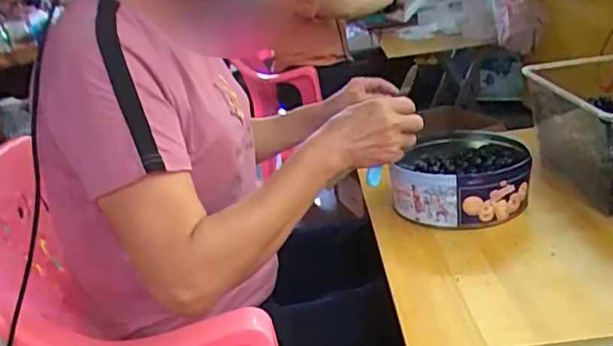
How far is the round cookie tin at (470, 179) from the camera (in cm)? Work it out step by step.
Edge pixels: (390, 179), (530, 179)
True size ~ 19.6 cm
Size in pixels = 530 - 390 = 140 px
Focal length ~ 570 px
Distance from the camera = focal length * true size / size in pixels = 570 * 19.6 / 140 = 79.8 cm
